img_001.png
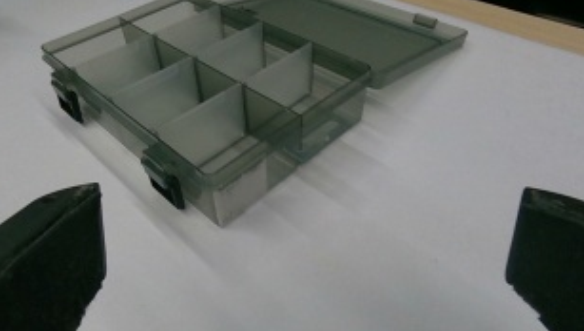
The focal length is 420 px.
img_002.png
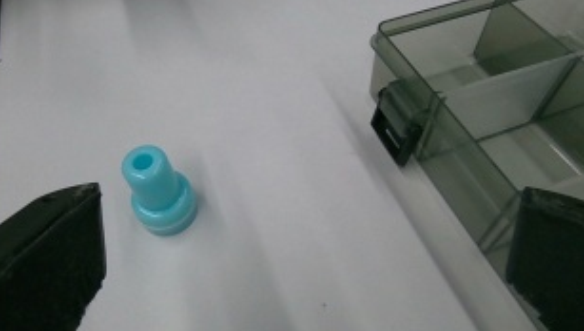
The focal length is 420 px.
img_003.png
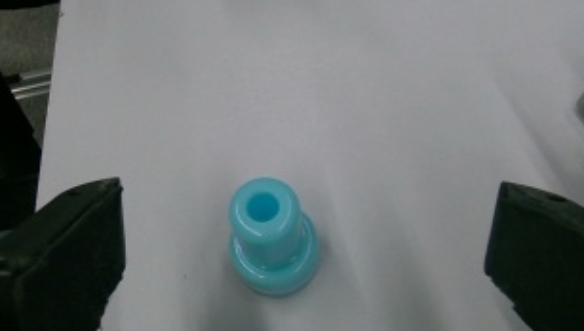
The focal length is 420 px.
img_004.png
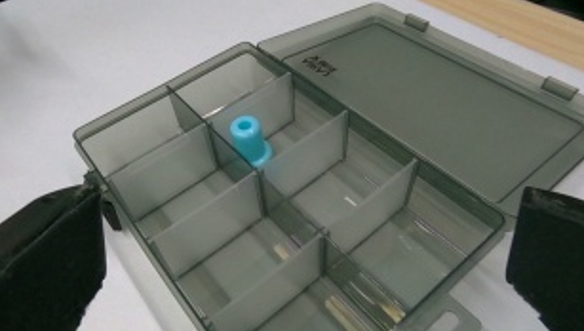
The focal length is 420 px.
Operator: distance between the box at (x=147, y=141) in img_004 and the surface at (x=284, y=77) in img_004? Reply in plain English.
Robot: Between the box at (x=147, y=141) in img_004 and the surface at (x=284, y=77) in img_004, the distance is 4.0 in.
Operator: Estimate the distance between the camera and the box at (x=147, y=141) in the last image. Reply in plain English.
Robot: The box at (x=147, y=141) in the last image sits 10.7 in from the camera.
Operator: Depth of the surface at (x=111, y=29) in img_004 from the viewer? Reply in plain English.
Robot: The estimated depth of the surface at (x=111, y=29) in img_004 from the camera is 15.2 in.
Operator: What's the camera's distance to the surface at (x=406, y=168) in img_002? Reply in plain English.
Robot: The camera is separated from the surface at (x=406, y=168) in img_002 by 7.6 in.
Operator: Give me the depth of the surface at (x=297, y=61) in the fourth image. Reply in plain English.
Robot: Along the camera's viewing axis, the surface at (x=297, y=61) in the fourth image is 12.0 in out.
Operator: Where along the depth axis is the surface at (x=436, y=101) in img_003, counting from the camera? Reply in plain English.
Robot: The surface at (x=436, y=101) in img_003 lies at roughly 6.3 in from the camera.
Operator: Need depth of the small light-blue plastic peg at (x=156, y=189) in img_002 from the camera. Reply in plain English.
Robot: In camera coordinates, the small light-blue plastic peg at (x=156, y=189) in img_002 has a depth of 6.1 in.
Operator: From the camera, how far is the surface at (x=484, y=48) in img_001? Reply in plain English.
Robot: The distance from the camera to the surface at (x=484, y=48) in img_001 is 13.7 in.
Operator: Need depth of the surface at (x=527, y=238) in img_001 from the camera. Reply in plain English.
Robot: The distance from the camera to the surface at (x=527, y=238) in img_001 is 3.2 in.
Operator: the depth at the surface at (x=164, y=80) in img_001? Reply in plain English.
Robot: The surface at (x=164, y=80) in img_001 appears at a camera distance of 10.2 in.
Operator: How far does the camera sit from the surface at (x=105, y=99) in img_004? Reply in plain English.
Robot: The range from the camera to the surface at (x=105, y=99) in img_004 is 12.6 in.
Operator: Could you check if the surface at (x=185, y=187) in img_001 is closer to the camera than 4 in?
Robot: nope
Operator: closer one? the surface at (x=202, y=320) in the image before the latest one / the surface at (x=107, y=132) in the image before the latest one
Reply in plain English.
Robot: Out of the surface at (x=202, y=320) in the image before the latest one and the surface at (x=107, y=132) in the image before the latest one, closest to the camera is the surface at (x=202, y=320) in the image before the latest one.
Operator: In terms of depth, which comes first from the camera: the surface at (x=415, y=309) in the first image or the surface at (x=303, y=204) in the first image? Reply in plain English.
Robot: Weighing the surface at (x=415, y=309) in the first image against the surface at (x=303, y=204) in the first image for camera distance, the nearer is the surface at (x=415, y=309) in the first image.
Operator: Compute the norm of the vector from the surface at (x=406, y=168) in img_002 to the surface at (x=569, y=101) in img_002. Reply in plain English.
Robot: As the crow flies, the surface at (x=406, y=168) in img_002 to the surface at (x=569, y=101) in img_002 is 2.8 in.
